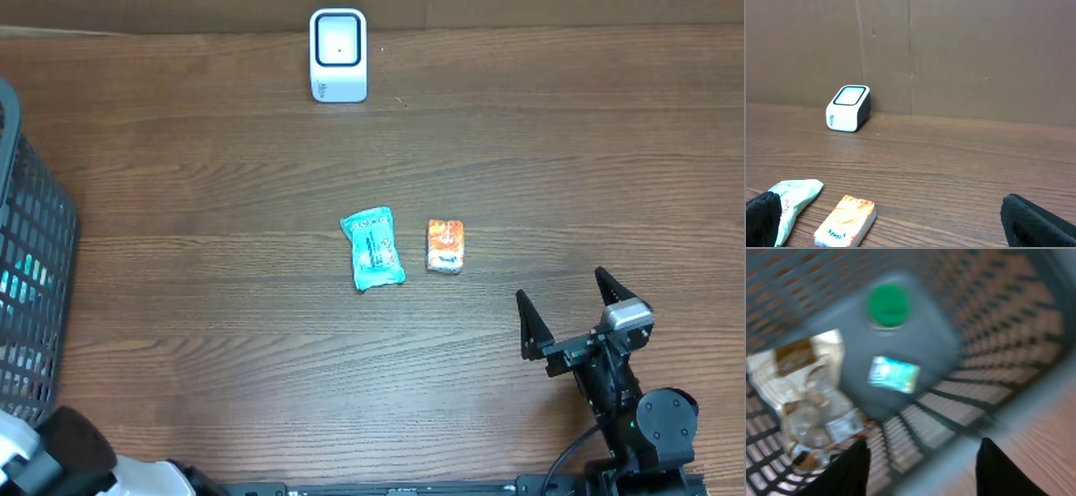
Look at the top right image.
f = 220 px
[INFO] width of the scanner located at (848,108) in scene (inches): 4.6
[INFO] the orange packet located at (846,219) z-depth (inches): 11.3
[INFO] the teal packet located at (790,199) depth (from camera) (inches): 12.8
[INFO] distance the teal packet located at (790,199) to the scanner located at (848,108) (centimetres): 27.3
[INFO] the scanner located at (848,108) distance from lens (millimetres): 552
